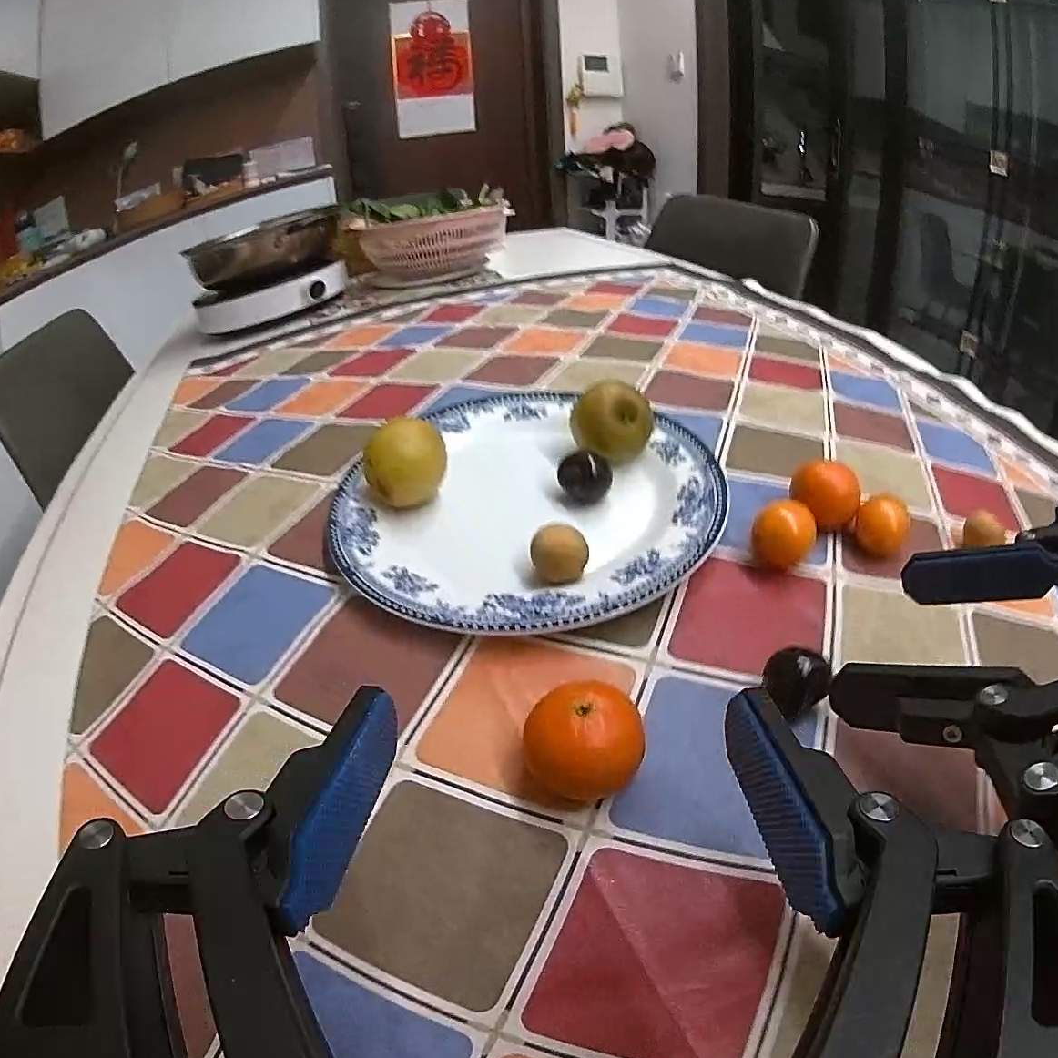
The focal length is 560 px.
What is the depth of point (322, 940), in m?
0.136
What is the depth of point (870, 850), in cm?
6.6
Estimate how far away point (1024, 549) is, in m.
0.128
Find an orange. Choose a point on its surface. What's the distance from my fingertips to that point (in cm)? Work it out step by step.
Where the fingertips would meet: pixel (560, 697), depth ≈ 13.1 cm
Orange: pixel (584, 738), depth ≈ 16.4 cm
Forward = object depth - fingertip depth = 16.4 - 13.1 = 3.3 cm
Right of the fingertips ≈ 0.7 cm
Down from the fingertips ≈ 2.2 cm
Total distance = √(forward² + right² + down²) = √(3.3² + 0.7² + 2.2²) = 4.0 cm
